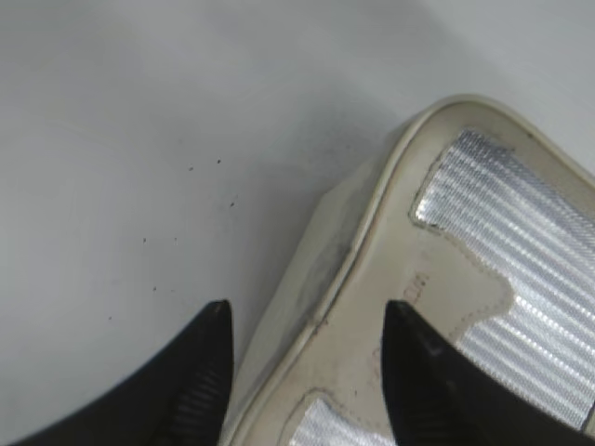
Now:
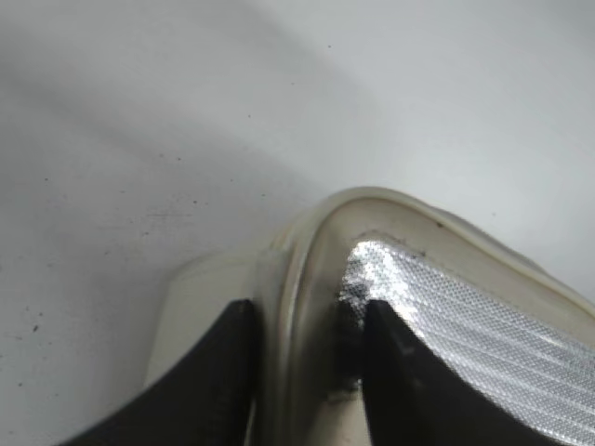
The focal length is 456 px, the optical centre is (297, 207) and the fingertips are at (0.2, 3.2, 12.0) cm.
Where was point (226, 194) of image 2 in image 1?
[366, 140]
